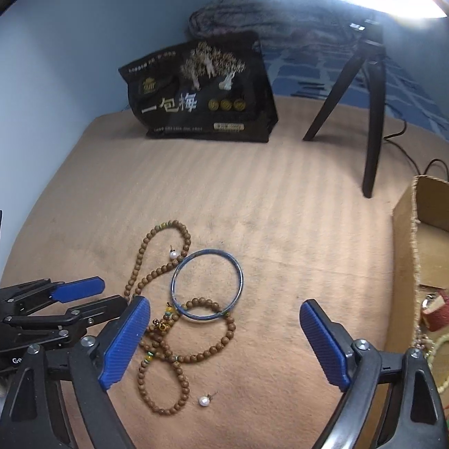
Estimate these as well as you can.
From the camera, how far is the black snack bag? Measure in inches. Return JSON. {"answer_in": 9.3}
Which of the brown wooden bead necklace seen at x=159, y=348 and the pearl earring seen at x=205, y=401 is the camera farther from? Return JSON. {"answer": "brown wooden bead necklace"}
